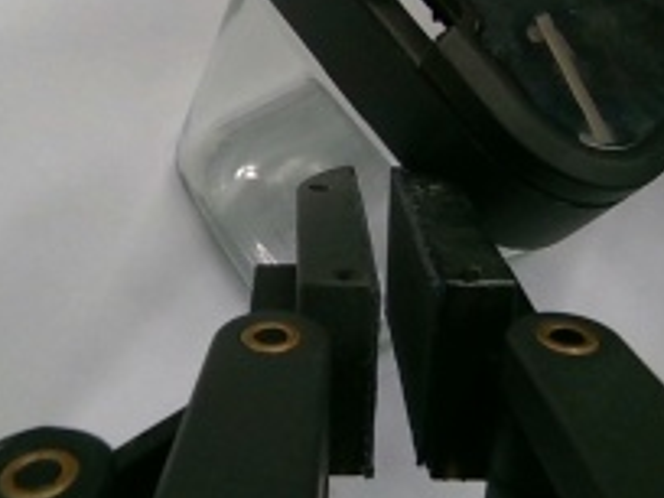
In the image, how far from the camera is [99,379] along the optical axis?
139 mm

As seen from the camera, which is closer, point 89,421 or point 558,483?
point 558,483

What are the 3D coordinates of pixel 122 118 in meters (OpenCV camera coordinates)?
(-0.051, -0.031, 0.167)

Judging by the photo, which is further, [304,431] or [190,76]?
[190,76]

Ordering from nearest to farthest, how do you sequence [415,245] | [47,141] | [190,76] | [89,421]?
[415,245], [89,421], [47,141], [190,76]

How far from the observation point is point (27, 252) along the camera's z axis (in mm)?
144

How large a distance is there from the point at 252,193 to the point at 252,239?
1.2cm

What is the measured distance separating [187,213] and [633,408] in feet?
0.39

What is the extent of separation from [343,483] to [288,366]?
88 mm

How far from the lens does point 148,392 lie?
141 mm

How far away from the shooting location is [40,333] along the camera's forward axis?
138 mm

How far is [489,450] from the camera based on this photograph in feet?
0.27

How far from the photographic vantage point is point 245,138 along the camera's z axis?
0.571 ft

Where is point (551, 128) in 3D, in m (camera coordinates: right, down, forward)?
(0.031, -0.017, 0.101)

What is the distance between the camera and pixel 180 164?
6.54 inches

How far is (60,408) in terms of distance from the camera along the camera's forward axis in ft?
0.44

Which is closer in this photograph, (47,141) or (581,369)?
(581,369)

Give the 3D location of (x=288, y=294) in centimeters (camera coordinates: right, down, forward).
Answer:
(-0.6, 0.6, 9.3)

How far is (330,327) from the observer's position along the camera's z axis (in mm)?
80

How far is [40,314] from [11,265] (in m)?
0.01

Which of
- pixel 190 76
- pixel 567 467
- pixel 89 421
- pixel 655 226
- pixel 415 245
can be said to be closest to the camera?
pixel 567 467

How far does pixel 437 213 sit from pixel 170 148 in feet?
0.32
